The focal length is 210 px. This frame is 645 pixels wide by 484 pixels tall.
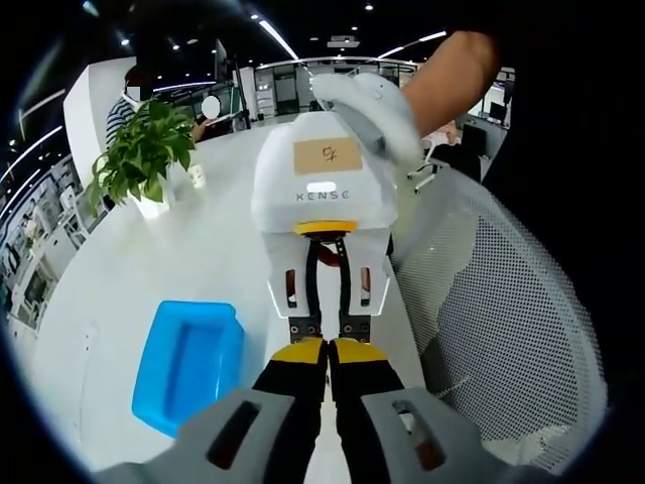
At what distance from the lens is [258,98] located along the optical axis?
4.186 meters

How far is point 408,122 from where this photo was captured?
0.074m

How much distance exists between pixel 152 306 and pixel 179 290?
6.6cm

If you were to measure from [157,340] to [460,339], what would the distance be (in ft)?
1.219

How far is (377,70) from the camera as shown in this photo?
3.921m

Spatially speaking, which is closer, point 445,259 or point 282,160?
point 282,160

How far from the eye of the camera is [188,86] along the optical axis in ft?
10.216

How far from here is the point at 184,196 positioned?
22.90 inches

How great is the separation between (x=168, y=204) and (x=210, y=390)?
56.7 centimetres

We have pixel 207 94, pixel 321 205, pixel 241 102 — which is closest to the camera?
pixel 321 205

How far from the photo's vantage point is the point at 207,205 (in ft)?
1.665

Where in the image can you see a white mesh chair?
[504,323]

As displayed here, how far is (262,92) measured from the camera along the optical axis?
4.104m

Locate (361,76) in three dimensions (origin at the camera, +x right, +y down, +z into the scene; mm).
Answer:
(15, -72, 70)

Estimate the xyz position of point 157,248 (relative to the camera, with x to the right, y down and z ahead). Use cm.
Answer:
(-39.6, 1.3, 38.5)

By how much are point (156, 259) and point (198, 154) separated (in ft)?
3.098

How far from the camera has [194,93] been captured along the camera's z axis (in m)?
3.410

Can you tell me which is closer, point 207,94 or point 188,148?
point 188,148

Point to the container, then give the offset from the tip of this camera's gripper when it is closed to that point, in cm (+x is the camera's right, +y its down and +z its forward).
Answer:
(186, 364), offset (-18.5, 10.0, 8.4)
